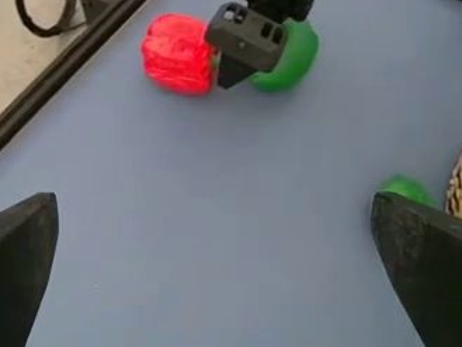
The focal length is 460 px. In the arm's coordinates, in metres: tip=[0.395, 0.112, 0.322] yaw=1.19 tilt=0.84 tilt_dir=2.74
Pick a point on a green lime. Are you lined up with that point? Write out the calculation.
Green lime: at (298, 38)
Going straight down, the gripper lands at: (175, 332)
Error right in the image ≈ 0.120 m
Error up in the image ≈ 0.263 m
Image right, in the arm's axes = (cos(yaw), sin(yaw)) = (cos(1.19), sin(1.19)) = (0.372, 0.928)
Image up, in the arm's axes = (-sin(yaw), cos(yaw)) = (-0.928, 0.372)
Move = error right × image right + error up × image up = 0.120 × (0.372, 0.928) + 0.263 × (-0.928, 0.372) = (-0.199, 0.209) m
New position = tip + move = (0.395, 0.112) + (-0.199, 0.209) = (0.196, 0.321) m
Length of the move = √((-0.199)² + 0.209²) = 0.289 m
Lined up (within 0.02 m)? 0.289 ≥ 0.02, so no
